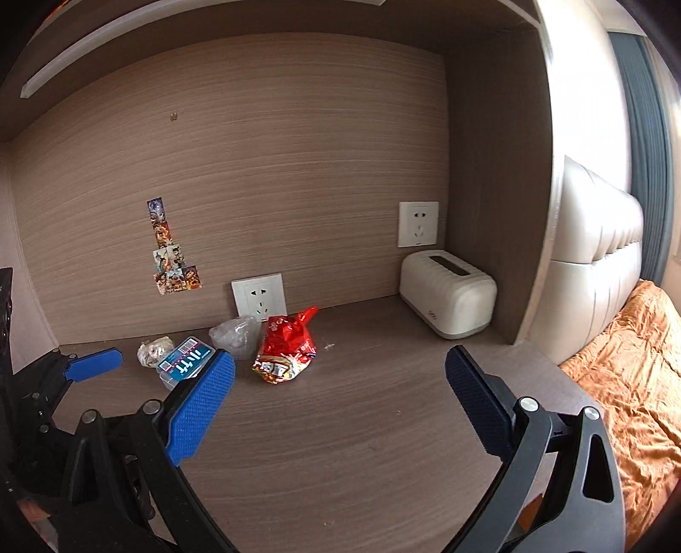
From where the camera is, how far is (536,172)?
25.8cm

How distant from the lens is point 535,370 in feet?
0.954

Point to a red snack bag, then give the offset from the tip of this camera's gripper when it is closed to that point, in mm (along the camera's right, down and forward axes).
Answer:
[285,351], offset (-71, 56, 194)

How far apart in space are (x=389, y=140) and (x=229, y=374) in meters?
0.417

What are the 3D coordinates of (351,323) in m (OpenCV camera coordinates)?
(0.020, 0.074, 0.439)

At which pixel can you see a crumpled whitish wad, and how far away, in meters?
(153,351), 0.306 meters

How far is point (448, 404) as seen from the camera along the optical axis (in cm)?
27.2

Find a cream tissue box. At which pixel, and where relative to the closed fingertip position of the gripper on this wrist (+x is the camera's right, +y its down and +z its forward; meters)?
[449,294], offset (0.158, -0.015, 0.226)

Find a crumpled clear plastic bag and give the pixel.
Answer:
(236, 334)

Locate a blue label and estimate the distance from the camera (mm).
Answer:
[185,366], 289 mm

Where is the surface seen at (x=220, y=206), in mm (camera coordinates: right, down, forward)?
(-181, -111, 357)

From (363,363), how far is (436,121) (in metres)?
0.432

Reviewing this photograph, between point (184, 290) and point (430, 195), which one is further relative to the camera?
point (430, 195)

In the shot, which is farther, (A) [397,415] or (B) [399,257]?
(B) [399,257]

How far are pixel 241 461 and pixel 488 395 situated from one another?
25.3 cm

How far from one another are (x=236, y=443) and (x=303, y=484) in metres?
0.089

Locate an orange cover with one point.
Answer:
(630,374)

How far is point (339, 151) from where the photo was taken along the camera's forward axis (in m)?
0.375

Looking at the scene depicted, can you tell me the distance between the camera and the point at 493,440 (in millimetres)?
63

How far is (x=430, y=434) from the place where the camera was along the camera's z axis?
237 millimetres

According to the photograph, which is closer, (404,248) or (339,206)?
(339,206)

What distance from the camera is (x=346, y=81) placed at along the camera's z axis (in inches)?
12.85

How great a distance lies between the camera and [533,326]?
1.613ft
